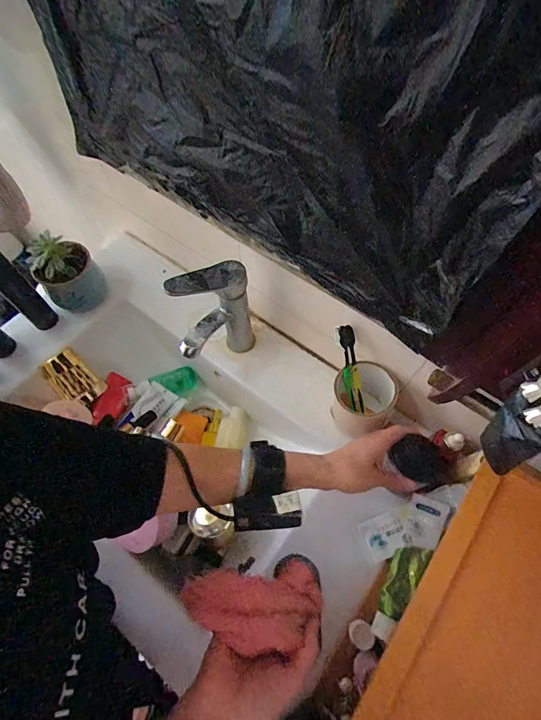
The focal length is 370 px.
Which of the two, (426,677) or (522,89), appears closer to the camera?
(522,89)

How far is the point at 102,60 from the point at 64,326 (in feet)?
1.33

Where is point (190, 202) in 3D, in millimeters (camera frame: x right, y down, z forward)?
(-107, -211, 498)

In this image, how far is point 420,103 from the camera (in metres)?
0.26

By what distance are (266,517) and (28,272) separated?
516 millimetres

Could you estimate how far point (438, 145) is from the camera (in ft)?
0.86

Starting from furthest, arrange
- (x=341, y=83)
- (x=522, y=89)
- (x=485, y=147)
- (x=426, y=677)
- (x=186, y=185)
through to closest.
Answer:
1. (x=186, y=185)
2. (x=426, y=677)
3. (x=341, y=83)
4. (x=485, y=147)
5. (x=522, y=89)

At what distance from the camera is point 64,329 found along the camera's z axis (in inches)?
25.29

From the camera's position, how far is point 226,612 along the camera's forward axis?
334mm

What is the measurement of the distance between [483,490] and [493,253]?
0.23 m

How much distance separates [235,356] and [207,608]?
37.5cm

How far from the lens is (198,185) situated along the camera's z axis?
1.497 ft

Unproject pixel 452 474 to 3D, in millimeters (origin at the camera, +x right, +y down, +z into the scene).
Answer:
(242, 153, 497)

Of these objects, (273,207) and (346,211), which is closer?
(346,211)

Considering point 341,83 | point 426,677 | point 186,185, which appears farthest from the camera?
point 186,185

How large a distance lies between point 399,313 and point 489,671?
1.066 ft

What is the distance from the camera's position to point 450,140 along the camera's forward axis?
0.26m

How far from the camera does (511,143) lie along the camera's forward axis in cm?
23.1

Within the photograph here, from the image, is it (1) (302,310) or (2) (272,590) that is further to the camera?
(1) (302,310)

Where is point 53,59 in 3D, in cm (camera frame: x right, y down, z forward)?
(-28.8, -39.9, 49.4)

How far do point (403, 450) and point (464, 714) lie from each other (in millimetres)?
253

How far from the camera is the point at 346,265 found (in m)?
0.40

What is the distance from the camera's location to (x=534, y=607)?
0.33 metres
